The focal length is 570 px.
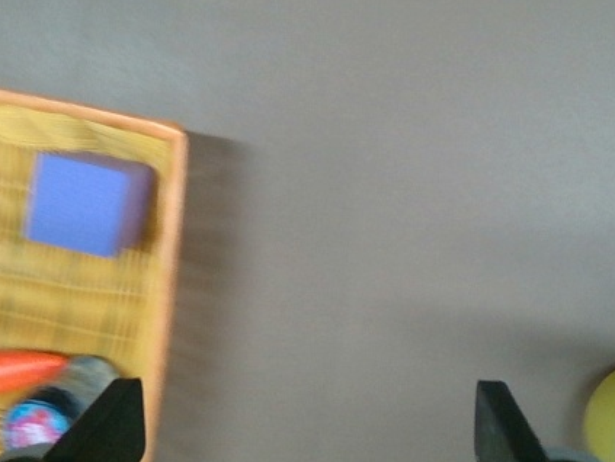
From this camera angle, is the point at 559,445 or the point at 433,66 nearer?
the point at 433,66

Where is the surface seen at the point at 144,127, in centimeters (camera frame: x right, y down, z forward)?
(-10.8, -7.0, 38.0)

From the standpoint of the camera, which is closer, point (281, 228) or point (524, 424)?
point (524, 424)

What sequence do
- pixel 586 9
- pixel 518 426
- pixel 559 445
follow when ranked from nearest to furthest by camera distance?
pixel 518 426
pixel 586 9
pixel 559 445

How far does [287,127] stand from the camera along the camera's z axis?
0.43 meters

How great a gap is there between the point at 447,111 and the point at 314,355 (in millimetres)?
219

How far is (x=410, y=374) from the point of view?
0.45 metres

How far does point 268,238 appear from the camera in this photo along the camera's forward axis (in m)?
0.45

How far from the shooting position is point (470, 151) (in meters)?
0.43

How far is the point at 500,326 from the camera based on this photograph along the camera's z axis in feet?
1.45

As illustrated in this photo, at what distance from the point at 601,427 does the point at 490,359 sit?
9.4 cm

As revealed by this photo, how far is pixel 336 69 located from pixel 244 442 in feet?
1.01

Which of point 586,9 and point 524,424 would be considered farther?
point 586,9

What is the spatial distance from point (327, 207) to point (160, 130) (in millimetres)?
138

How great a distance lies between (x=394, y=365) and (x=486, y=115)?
0.689 ft

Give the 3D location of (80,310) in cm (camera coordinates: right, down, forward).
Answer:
(-17.7, 6.2, 45.7)

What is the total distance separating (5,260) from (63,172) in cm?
12.3

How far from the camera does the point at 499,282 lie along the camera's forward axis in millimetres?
438

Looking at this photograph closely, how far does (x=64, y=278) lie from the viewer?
17.94 inches

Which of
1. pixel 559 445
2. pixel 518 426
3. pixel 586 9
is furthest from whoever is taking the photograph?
pixel 559 445

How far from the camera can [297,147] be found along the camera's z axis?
43.6 cm

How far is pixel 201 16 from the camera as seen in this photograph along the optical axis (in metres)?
0.43

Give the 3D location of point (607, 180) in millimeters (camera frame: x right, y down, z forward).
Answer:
(234, -39, 422)
